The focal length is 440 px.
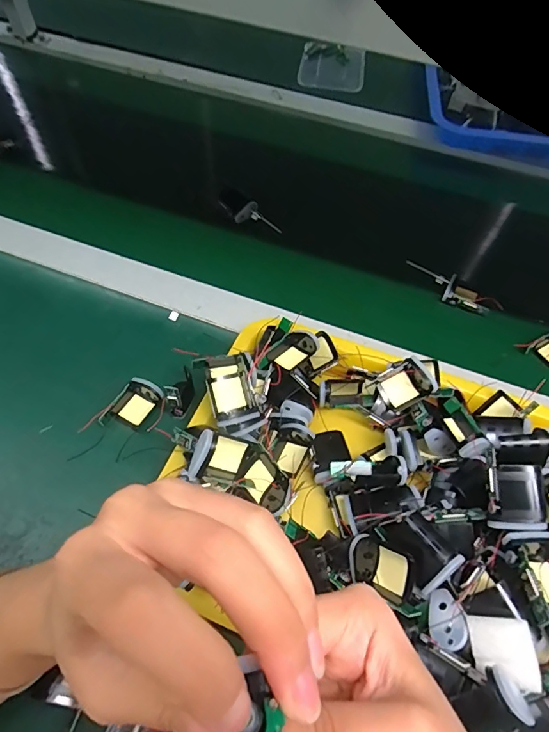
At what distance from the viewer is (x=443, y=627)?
27.1 cm

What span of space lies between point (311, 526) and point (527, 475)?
6.07 inches

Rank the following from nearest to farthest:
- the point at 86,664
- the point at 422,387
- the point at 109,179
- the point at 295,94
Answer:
1. the point at 86,664
2. the point at 422,387
3. the point at 295,94
4. the point at 109,179

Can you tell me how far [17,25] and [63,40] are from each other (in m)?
0.077

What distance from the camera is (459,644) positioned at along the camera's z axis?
262 mm

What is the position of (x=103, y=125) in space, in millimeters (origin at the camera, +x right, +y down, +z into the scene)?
(-316, -445, 809)

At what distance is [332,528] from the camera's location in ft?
1.120

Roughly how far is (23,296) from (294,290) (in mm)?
320

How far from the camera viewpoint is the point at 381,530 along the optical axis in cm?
31.5

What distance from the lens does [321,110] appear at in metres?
0.712

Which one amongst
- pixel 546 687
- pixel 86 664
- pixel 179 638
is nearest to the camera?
pixel 179 638

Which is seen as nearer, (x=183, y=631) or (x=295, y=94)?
(x=183, y=631)

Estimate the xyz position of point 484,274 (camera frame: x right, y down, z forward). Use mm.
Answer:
(354, -155, 735)

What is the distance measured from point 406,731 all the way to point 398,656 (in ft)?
0.093

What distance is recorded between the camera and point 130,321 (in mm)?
472

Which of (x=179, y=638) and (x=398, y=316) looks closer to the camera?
(x=179, y=638)

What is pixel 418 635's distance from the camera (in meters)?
0.265

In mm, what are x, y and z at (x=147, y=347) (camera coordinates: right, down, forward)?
(-133, -20, 459)

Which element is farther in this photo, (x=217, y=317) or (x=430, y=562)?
(x=217, y=317)

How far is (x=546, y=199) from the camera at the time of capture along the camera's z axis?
0.664 m

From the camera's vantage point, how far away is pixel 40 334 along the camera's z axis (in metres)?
0.455

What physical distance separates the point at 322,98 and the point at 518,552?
2.382 ft
